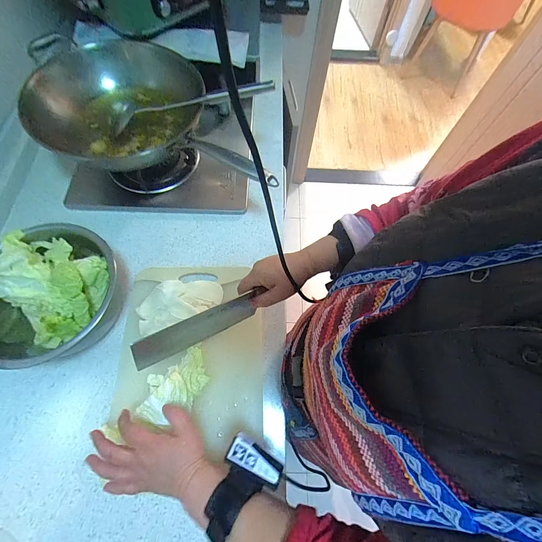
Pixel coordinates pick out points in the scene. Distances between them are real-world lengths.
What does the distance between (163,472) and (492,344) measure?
1.229 feet

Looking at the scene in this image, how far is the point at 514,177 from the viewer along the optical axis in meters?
0.19

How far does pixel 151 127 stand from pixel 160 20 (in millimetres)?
317

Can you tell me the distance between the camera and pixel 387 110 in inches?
86.73

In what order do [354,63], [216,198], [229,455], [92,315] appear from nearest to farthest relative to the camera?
1. [229,455]
2. [92,315]
3. [216,198]
4. [354,63]

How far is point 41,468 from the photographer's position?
0.43 m

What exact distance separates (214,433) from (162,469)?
11.0 centimetres

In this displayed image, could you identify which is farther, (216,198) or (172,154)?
(216,198)

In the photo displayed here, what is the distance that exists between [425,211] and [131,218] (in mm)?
575

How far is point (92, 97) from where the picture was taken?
22.72 inches

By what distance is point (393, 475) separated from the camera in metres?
0.19

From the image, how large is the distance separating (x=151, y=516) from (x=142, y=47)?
2.755 feet

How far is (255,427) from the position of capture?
458mm

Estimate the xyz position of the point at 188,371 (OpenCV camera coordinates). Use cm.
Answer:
(-13.6, 16.5, 46.4)

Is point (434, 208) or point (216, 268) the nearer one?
point (434, 208)

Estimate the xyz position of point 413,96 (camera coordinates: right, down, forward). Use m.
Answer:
(1.089, -1.335, 2.159)

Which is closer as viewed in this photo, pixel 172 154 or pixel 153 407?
pixel 153 407

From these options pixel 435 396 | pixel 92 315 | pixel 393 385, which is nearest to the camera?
pixel 435 396

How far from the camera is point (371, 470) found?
0.20m

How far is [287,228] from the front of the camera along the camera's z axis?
162.6 centimetres

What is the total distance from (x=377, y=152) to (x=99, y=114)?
171.2 centimetres

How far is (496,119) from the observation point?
1101 millimetres

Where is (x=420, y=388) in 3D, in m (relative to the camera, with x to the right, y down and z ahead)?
(0.098, 0.077, 0.185)
